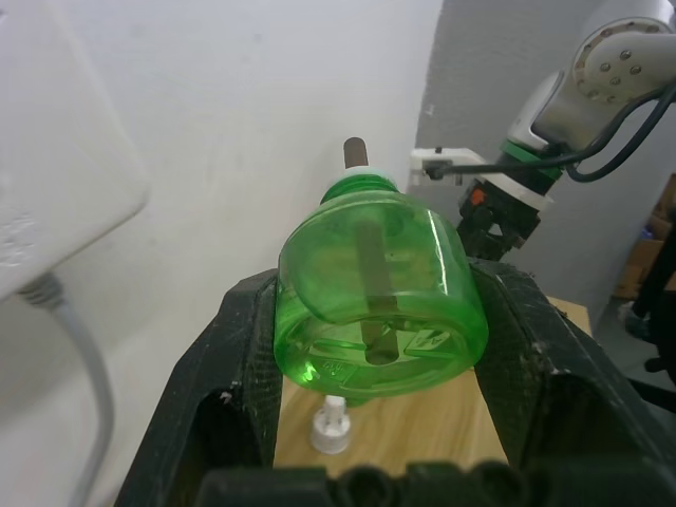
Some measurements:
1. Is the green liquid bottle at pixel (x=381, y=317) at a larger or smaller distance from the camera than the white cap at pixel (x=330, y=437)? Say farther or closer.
closer
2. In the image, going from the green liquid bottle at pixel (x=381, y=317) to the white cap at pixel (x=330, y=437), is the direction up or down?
down
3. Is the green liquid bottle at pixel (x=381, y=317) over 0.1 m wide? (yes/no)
No
